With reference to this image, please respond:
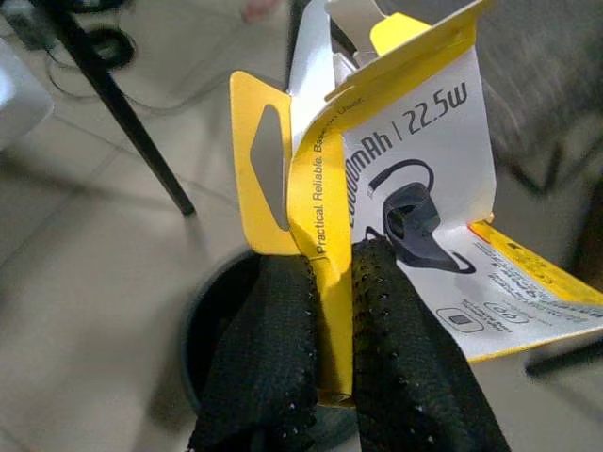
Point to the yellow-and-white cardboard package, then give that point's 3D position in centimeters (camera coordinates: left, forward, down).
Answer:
(376, 189), at (-2.7, 14.0, -1.1)

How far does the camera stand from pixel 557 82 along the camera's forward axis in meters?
0.346

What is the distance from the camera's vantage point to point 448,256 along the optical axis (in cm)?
16.2

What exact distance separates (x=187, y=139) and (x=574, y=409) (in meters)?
0.879

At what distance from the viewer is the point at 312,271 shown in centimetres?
8.3

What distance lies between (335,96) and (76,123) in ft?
3.332

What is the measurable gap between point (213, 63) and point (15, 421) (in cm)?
85.0

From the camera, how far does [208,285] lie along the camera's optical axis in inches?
18.05

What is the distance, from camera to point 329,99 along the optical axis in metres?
0.102

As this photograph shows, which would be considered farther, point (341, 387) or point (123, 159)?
point (123, 159)

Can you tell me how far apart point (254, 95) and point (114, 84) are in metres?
0.482

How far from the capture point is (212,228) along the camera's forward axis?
776 mm

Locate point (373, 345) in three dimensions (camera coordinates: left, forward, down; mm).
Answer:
(-12, 66, 22)

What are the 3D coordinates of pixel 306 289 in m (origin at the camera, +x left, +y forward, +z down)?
(-0.001, 0.073, 0.013)

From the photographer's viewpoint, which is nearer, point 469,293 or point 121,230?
point 469,293

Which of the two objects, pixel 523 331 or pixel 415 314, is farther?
pixel 523 331

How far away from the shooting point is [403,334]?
6.4 centimetres

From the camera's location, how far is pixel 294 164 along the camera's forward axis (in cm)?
9.9
